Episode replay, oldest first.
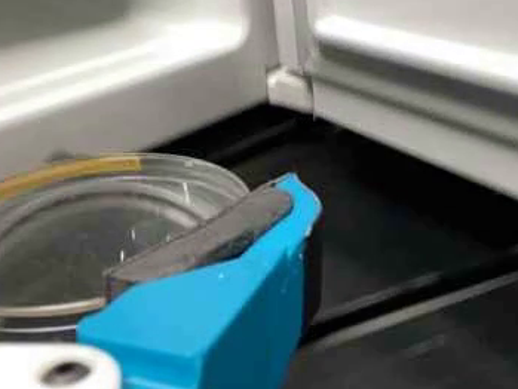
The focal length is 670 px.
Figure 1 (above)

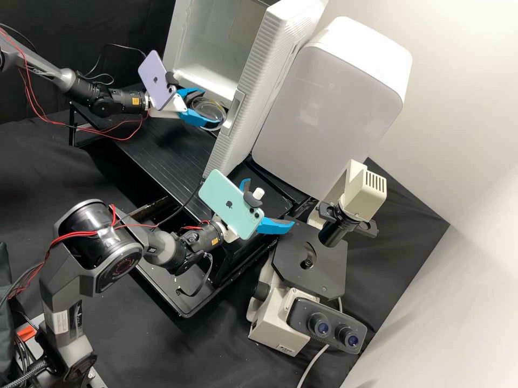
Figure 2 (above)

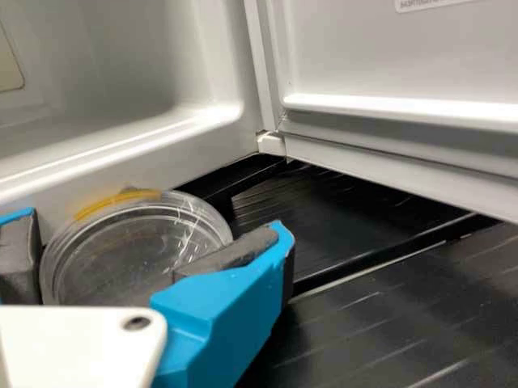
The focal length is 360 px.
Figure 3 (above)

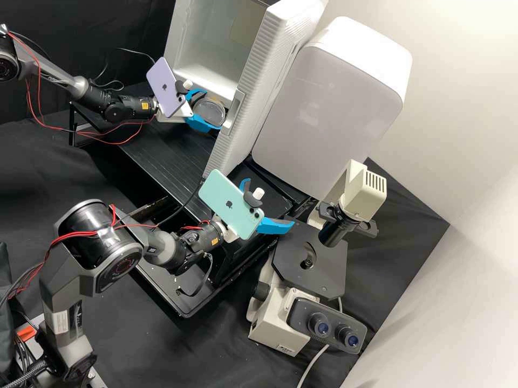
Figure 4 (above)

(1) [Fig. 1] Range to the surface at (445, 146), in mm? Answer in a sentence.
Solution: The camera sees the surface at (445, 146) at a depth of 248 mm.
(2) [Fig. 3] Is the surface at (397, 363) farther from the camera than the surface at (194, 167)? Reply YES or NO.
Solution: NO
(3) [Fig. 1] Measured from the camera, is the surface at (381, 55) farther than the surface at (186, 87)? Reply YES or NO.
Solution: NO
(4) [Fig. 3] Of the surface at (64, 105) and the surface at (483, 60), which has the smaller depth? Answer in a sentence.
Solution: Between the surface at (64, 105) and the surface at (483, 60), the lens is nearest to the surface at (483, 60).
